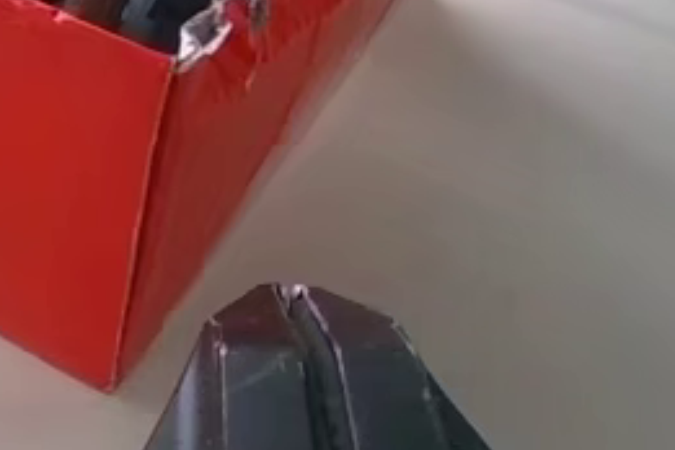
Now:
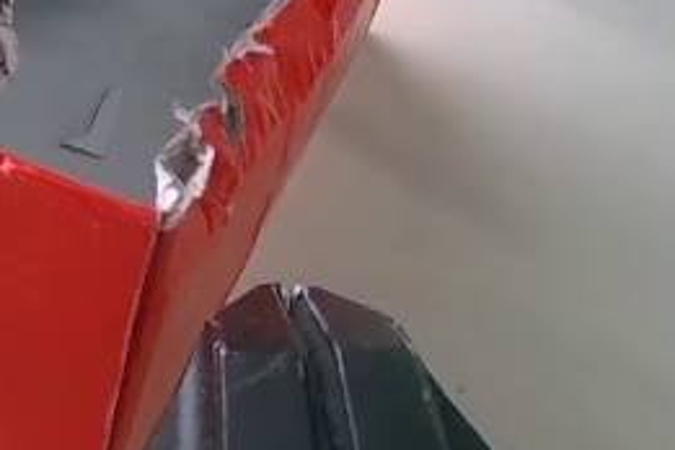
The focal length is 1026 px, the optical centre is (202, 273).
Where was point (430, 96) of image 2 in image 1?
[476, 41]
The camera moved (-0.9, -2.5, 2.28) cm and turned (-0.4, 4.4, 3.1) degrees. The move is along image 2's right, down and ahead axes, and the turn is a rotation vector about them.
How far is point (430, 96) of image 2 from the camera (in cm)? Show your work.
In image 1: (476, 41)
Lens distortion: small
Corrected for the turn = (476, 41) rotated by (0.4, -4.4, -3.1) degrees = (381, 25)
Parallax in y = 25 - 96 = -71 px
Pixels from centre = 25 - 273 = -248 px
Depth = (focal length × move down - pixels from centre × move ahead) / parallax = (1026 × (-2.5) - (-248) × 2.28) / (-71) = (-2565 - (-565.44)) / (-71) = -1999.56 / (-71) = 28.2 cm
